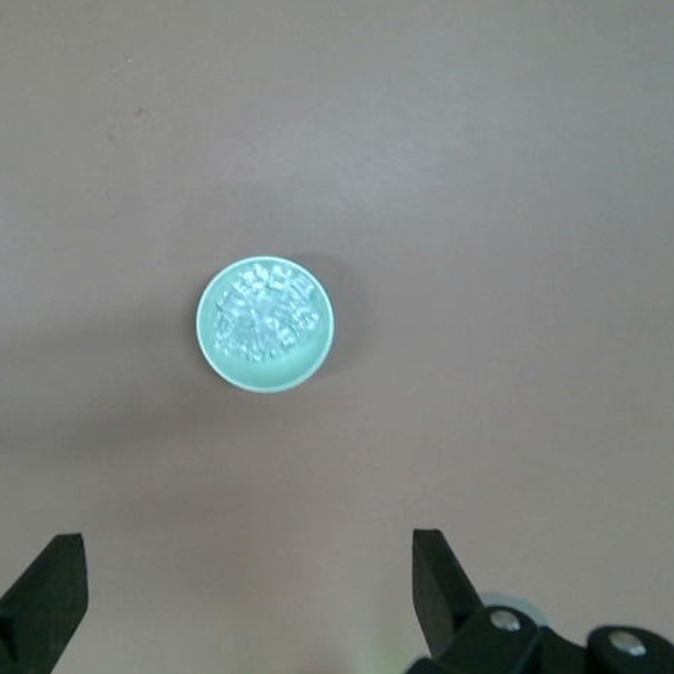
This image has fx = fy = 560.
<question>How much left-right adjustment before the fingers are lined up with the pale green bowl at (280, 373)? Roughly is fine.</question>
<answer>right: 9 mm</answer>
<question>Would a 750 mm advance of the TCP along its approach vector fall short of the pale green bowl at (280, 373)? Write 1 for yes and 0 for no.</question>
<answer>0</answer>
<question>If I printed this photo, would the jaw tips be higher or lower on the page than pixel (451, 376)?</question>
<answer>lower</answer>
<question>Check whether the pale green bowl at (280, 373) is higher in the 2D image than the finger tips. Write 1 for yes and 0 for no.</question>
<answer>1</answer>
